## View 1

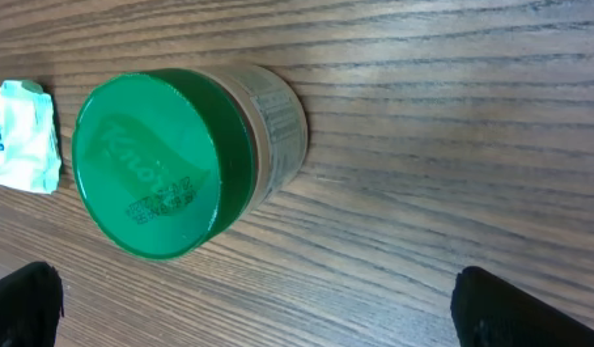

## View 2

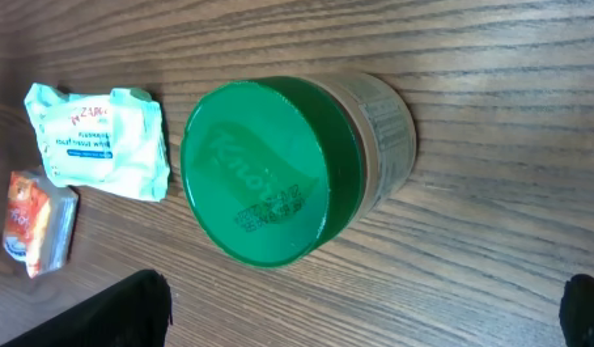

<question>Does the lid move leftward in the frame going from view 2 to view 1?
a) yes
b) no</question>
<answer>a) yes</answer>
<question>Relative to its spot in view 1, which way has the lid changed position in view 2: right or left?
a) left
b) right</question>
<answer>b) right</answer>
